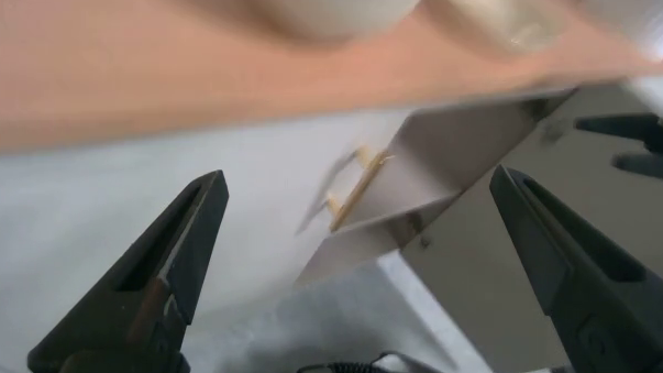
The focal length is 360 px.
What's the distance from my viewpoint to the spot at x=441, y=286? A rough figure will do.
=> 37 in
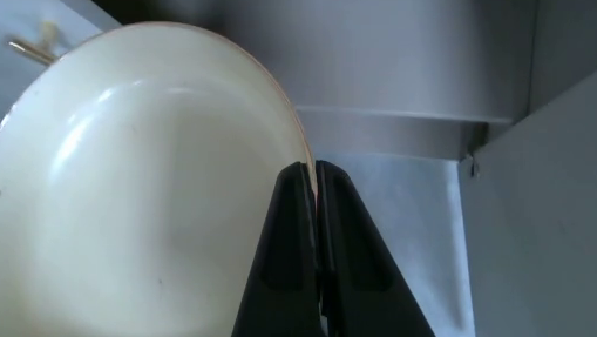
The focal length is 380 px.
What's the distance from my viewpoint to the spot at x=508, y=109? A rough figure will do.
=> 17 in
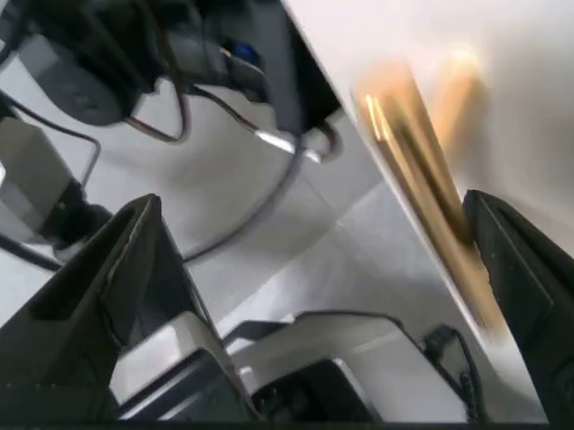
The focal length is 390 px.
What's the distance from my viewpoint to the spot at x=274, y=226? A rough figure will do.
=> 35 in
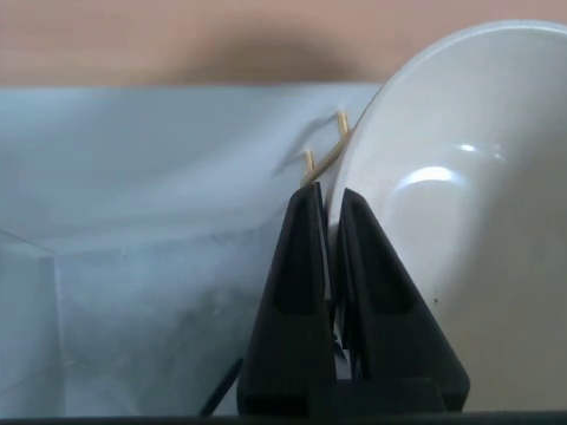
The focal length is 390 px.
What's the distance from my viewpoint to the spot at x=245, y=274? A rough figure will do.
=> 36 in
